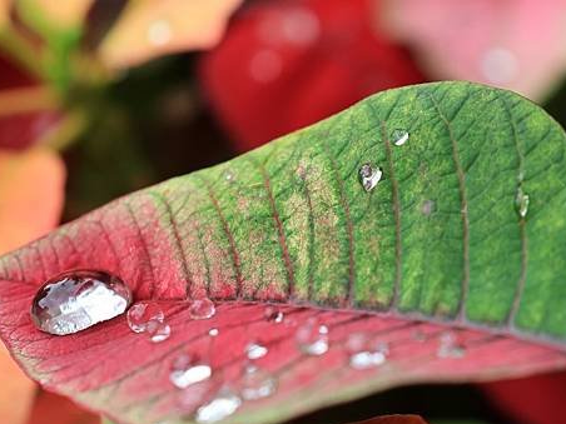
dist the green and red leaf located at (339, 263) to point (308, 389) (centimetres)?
2.5 cm
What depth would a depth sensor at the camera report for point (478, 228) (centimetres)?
19.7 cm
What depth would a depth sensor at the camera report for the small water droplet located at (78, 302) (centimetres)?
19.6 cm
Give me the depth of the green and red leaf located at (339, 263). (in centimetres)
19.8 cm
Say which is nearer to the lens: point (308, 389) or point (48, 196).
Point (308, 389)
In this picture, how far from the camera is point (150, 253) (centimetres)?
20.1 cm
